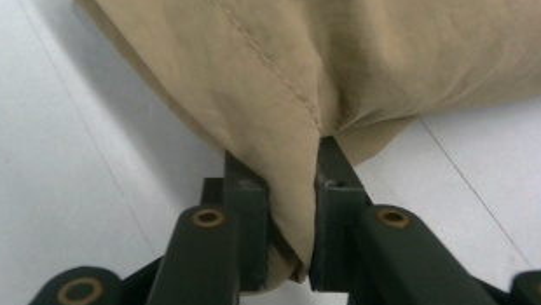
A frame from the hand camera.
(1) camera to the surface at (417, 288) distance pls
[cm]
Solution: 5 centimeters
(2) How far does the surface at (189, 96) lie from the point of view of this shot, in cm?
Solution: 8 centimeters
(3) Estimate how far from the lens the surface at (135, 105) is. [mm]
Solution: 114 millimeters
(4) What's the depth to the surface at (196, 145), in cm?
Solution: 11 centimeters
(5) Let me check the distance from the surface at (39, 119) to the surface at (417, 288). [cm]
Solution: 11 centimeters
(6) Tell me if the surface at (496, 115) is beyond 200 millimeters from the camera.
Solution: no
